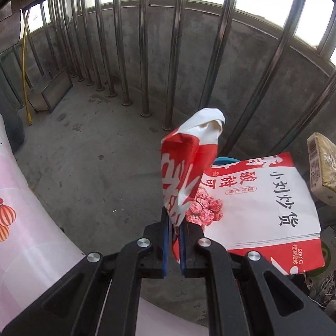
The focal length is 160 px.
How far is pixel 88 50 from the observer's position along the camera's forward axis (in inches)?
26.22

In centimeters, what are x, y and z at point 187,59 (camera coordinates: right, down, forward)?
(7.5, -43.8, 52.5)

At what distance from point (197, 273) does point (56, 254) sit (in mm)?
163

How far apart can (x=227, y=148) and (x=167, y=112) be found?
299 millimetres

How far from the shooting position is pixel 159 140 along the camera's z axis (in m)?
0.728

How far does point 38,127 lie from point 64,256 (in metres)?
1.027

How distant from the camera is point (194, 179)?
8.2 centimetres

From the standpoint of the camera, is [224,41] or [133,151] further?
[133,151]

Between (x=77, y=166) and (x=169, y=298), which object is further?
(x=77, y=166)

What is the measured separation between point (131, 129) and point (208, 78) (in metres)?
0.460

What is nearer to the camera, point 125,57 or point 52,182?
point 52,182

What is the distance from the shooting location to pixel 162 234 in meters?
0.084

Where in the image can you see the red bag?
(183, 166)

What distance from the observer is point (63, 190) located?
1.954ft

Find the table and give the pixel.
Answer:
[2, 196]

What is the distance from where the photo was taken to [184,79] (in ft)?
2.027

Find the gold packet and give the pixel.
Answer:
(325, 170)

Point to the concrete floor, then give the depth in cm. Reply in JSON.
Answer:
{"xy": [97, 155], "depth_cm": 68.0}

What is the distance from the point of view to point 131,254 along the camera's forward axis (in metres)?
0.065

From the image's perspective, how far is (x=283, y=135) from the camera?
19.02 inches

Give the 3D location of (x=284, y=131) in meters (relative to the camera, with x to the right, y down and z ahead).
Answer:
(0.435, -0.142, 0.471)
